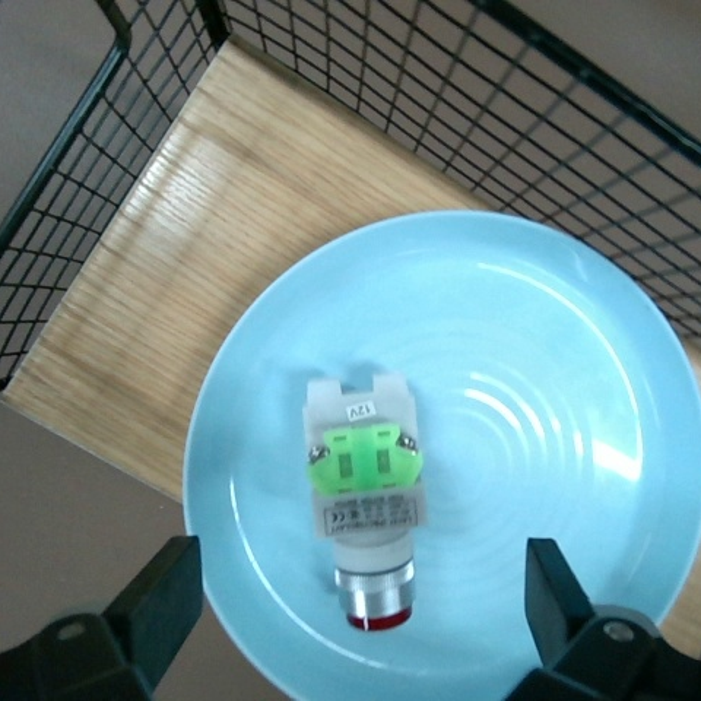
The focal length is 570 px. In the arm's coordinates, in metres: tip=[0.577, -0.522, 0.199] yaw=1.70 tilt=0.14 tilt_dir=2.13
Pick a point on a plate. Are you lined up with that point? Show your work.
Plate: at (561, 419)
Where the gripper would land: (360, 549)
Gap right in the picture ≈ 0.076 m
Gap up in the picture ≈ 0.036 m
Picture right, in the arm's axes = (cos(yaw), sin(yaw)) = (cos(1.70), sin(1.70)) = (-0.129, 0.992)
Picture up, in the arm's axes = (-sin(yaw), cos(yaw)) = (-0.992, -0.129)
Move = gap right × picture right + gap up × picture up = 0.076 × (-0.129, 0.992) + 0.036 × (-0.992, -0.129) = (-0.046, 0.071) m
Goal = tip + move = (0.577, -0.522) + (-0.046, 0.071) = (0.531, -0.451) m
Length of the move = √((-0.046)² + 0.071²) = 0.085 m
Lined up (within 0.02 m)? 0.085 ≥ 0.02, so no
